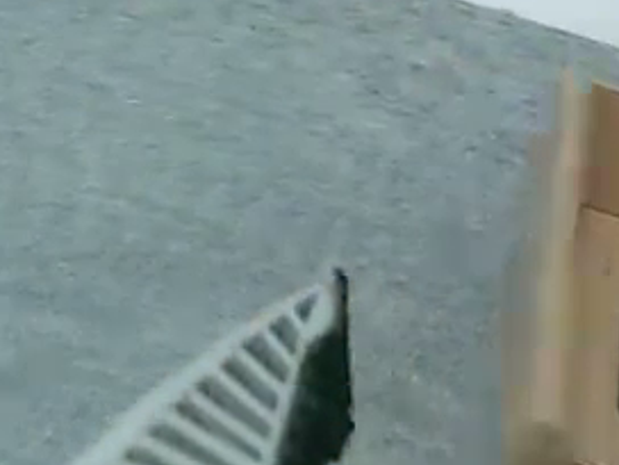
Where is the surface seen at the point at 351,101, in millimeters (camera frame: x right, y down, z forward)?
(16, -51, 398)

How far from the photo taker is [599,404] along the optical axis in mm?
301

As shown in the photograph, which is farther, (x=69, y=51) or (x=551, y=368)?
(x=69, y=51)

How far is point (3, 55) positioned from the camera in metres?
0.385

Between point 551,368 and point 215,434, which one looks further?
point 551,368

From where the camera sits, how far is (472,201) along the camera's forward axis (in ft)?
1.195

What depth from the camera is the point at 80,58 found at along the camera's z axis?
39.2 cm

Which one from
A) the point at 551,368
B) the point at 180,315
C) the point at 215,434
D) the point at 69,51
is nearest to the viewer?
the point at 215,434

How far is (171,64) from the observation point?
397mm

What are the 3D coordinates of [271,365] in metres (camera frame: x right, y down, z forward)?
(-0.004, 0.014, 0.111)

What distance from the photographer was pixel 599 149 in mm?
352

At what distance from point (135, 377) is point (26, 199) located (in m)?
0.077

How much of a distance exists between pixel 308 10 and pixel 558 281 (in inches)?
9.14

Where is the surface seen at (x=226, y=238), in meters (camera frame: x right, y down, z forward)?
(-0.026, 0.002, 0.331)

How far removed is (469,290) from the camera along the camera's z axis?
13.02 inches

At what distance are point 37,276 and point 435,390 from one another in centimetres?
11.8

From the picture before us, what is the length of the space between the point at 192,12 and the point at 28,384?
0.640 feet

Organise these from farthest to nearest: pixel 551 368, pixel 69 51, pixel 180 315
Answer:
pixel 69 51
pixel 180 315
pixel 551 368

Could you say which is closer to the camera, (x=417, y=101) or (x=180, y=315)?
(x=180, y=315)

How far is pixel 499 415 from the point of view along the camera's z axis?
0.966 ft

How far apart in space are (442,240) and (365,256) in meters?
0.030

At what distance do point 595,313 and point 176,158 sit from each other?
0.149 metres

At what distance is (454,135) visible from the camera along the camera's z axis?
392mm
